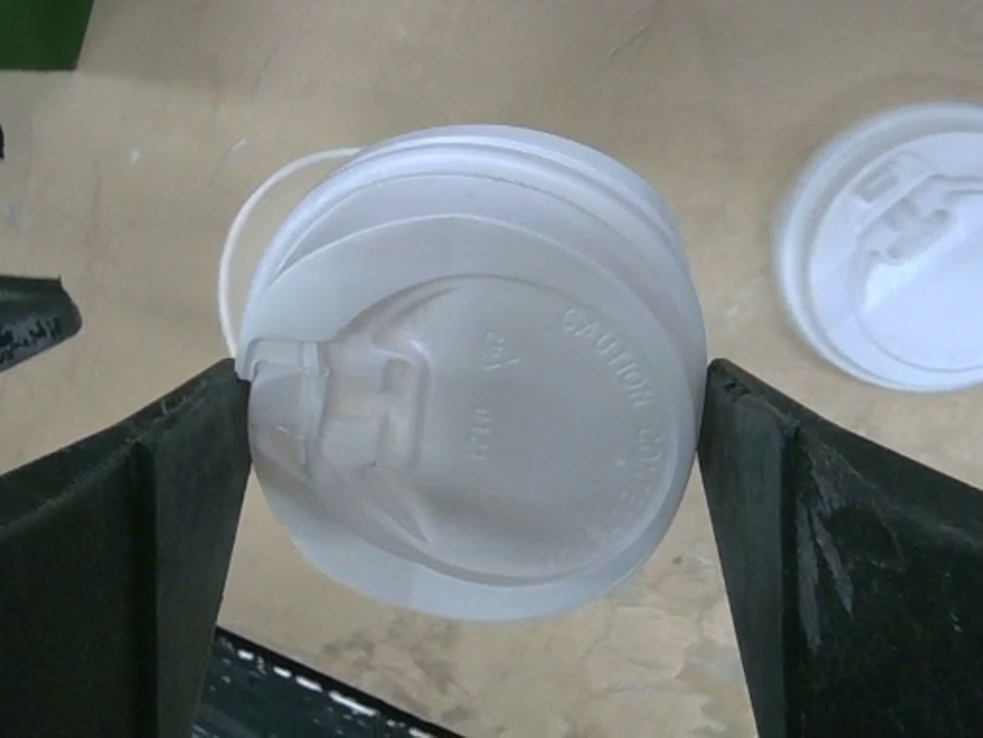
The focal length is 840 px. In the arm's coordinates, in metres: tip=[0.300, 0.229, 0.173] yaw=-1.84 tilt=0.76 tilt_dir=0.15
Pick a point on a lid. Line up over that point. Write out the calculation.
Lid: at (935, 226)
Where the gripper would land: (474, 374)
Error right in the image ≈ 0.089 m
Error up in the image ≈ 0.013 m
Image right, in the arm's axes = (cos(yaw), sin(yaw)) = (cos(-1.84), sin(-1.84)) = (-0.266, -0.964)
Image up, in the arm's axes = (-sin(yaw), cos(yaw)) = (0.964, -0.266)
Move = error right · image right + error up · image up = 0.089 · (-0.266, -0.964) + 0.013 · (0.964, -0.266) = (-0.011, -0.089) m
Target = tip + move = (0.300, 0.229) + (-0.011, -0.089) = (0.289, 0.140) m
Distance to move = √((-0.011)² + (-0.089)²) = 0.090 m
Lined up before the move (within 0.02 m)? 0.090 ≥ 0.02, so no
